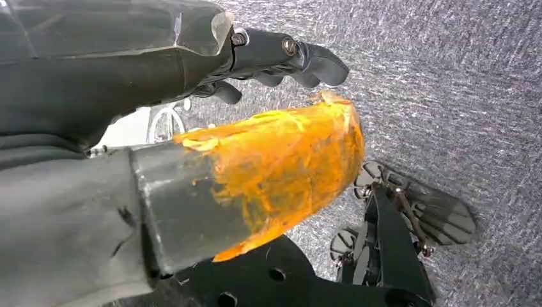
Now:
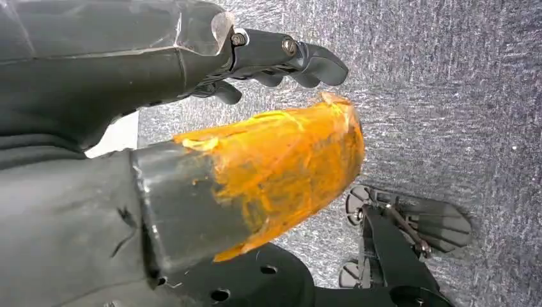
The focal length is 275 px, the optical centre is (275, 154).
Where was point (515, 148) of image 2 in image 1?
out of view
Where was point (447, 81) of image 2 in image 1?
[504, 72]
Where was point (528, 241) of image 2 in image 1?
[529, 254]
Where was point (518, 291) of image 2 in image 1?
[500, 295]
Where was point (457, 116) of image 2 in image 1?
[501, 114]
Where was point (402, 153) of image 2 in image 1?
[428, 140]
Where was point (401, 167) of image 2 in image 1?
[422, 153]
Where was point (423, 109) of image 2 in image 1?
[466, 97]
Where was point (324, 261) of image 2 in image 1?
[320, 223]
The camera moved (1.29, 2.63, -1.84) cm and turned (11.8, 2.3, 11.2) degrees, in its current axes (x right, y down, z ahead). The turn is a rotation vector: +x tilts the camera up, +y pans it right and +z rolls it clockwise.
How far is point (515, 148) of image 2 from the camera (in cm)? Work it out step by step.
In image 1: out of view, so can't triangulate
Depth ≈ 42.2 cm
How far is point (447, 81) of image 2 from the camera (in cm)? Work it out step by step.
In image 1: (504, 72)
Lens distortion: small
Corrected for the turn = (504, 72) rotated by (-11.8, -2.3, -11.2) degrees = (462, 94)
Disparity in x = 462 − 447 = 15 px
Pixels from centre = 462 − 275 = 187 px
Depth = (focal length × move right − pixels from centre × move ahead) / disparity = (275 × 1.29 − 187 × (-1.84)) / 15 = (354.75 − (-344.08)) / 15 = 698.83 / 15 = 46.6 cm
